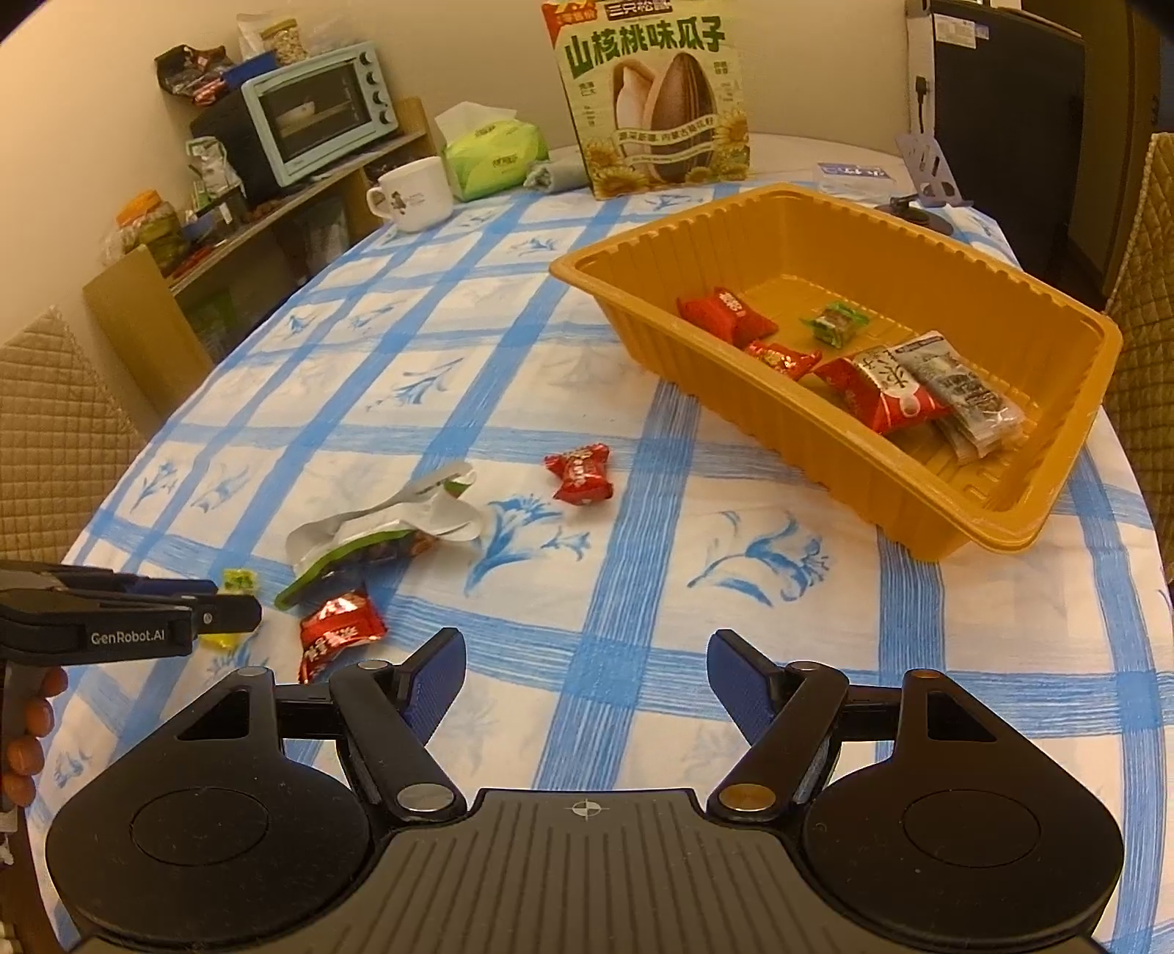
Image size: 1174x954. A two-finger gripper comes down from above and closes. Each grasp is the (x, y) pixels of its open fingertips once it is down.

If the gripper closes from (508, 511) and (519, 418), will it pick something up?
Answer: No

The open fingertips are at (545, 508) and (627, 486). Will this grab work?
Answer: Yes

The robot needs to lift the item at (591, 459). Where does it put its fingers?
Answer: [[557, 436], [619, 540]]

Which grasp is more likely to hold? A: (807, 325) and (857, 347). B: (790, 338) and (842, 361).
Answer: A

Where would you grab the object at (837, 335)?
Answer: [[796, 319], [865, 355]]

